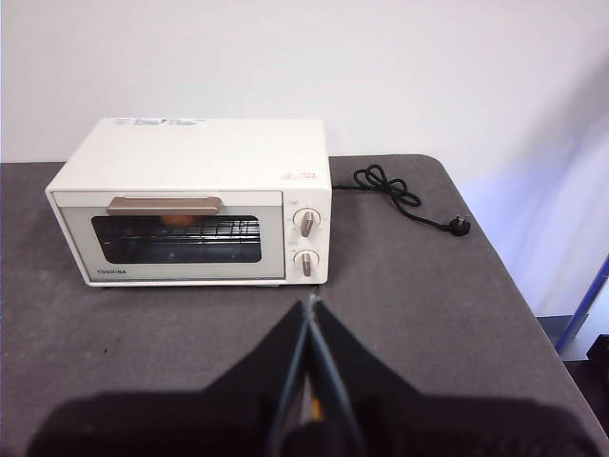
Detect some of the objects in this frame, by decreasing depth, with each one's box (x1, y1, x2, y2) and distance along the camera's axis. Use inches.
1. black power cord: [332, 164, 471, 237]; 37.2 in
2. white toaster oven: [46, 118, 331, 287]; 21.4 in

